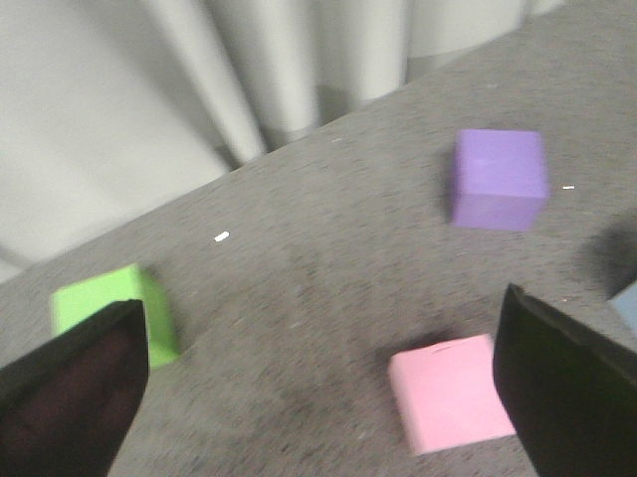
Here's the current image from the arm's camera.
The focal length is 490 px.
Between the surface at [577, 365] and the surface at [62, 52], the one lying at greater depth is the surface at [62, 52].
Seen from the camera, the surface at [100, 167] lies at a depth of 382 millimetres.
Seen from the camera, of the surface at [230, 328] and the surface at [34, 113] the further one is the surface at [230, 328].
A string stretched from the surface at [40, 219] to the surface at [572, 435] would measure 416 millimetres.
The camera sees the surface at [572, 435] at a depth of 74 millimetres.
In camera coordinates, the surface at [40, 219] has a depth of 396 millimetres.
